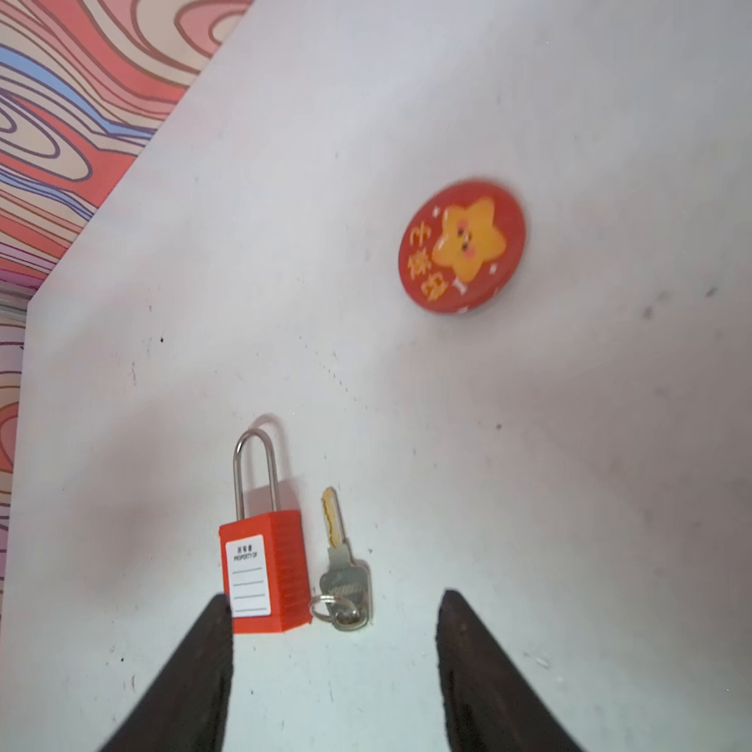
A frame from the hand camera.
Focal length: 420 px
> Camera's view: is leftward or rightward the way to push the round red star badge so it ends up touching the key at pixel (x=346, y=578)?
Leftward.
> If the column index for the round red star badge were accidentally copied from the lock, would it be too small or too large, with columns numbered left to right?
Too small.
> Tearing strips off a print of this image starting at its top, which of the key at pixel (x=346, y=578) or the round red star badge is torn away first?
The round red star badge.
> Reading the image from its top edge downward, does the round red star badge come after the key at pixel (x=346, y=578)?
No.
